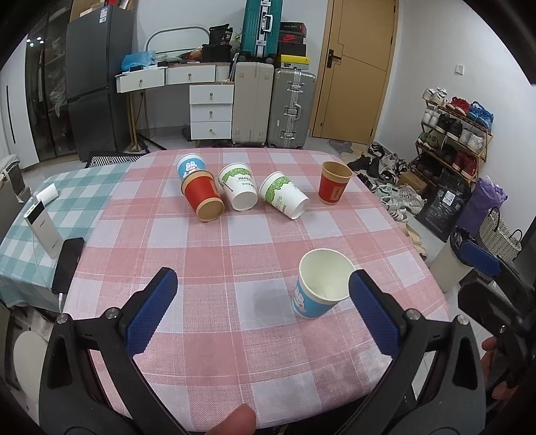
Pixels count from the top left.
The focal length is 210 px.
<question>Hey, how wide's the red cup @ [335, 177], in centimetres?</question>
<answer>About 5.9 centimetres.</answer>
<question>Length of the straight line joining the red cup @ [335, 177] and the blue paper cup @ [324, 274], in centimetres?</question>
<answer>About 23.4 centimetres.</answer>
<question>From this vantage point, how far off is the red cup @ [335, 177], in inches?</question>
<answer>About 16.6 inches.</answer>
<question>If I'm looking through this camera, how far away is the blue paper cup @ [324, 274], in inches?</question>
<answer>About 10.4 inches.</answer>
